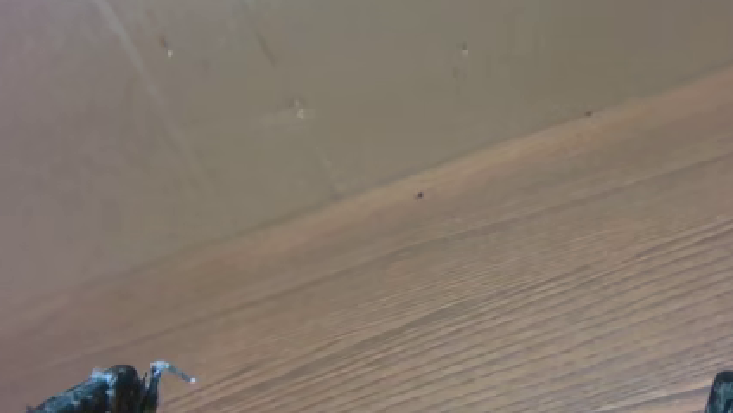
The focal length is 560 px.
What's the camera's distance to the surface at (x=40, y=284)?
Roughly 77 centimeters
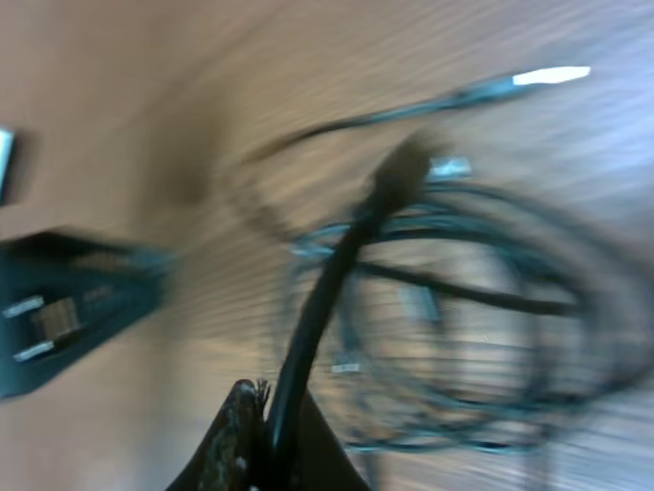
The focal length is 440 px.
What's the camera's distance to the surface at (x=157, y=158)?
Roughly 36 centimeters
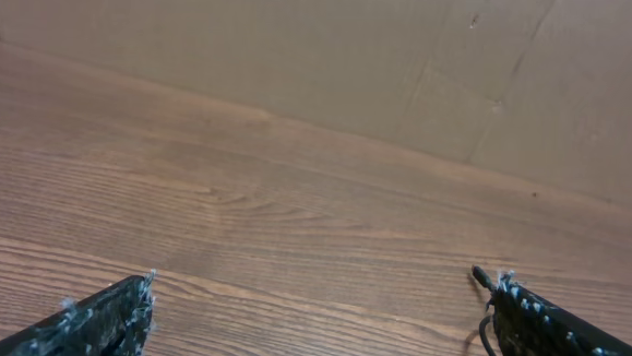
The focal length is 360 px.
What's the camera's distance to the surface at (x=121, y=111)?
Roughly 48 centimeters
